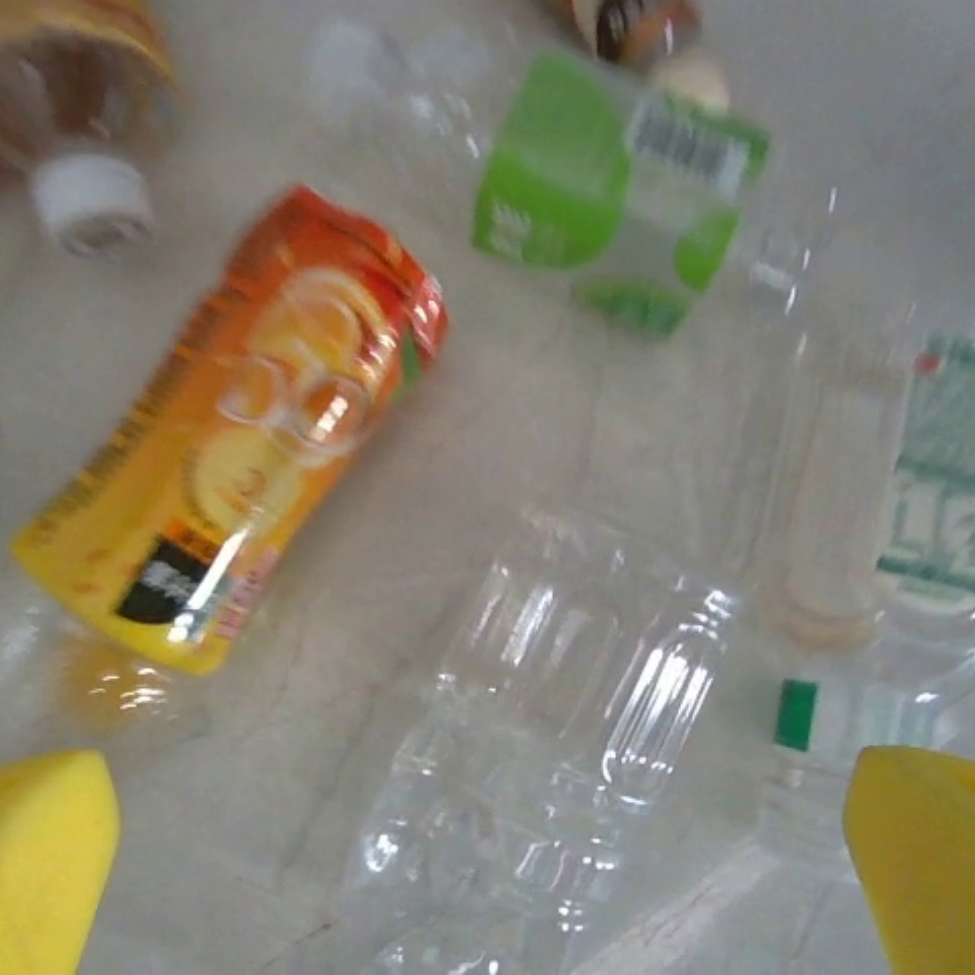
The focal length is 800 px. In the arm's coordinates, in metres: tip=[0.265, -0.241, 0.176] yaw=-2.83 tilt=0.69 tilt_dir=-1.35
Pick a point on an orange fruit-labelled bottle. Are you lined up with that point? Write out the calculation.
Orange fruit-labelled bottle: pixel (232, 437)
Going straight down, the gripper lands at: (438, 721)
Error right in the picture: about -0.054 m
Error up in the picture: about 0.071 m
Picture right, in the arm's axes = (cos(yaw), sin(yaw)) = (cos(-2.83), sin(-2.83)) = (-0.952, -0.307)
Picture up, in the arm's axes = (-sin(yaw), cos(yaw)) = (0.307, -0.952)
Move = error right * picture right + error up * picture up = -0.054 * (-0.952, -0.307) + 0.071 * (0.307, -0.952) = (0.073, -0.051) m
Target = tip + move = (0.265, -0.241) + (0.073, -0.051) = (0.338, -0.292) m
Distance to move = sqrt(0.073^2 + (-0.051)^2) = 0.089 m
Lined up (within 0.02 m)? 0.089 >= 0.02, so no
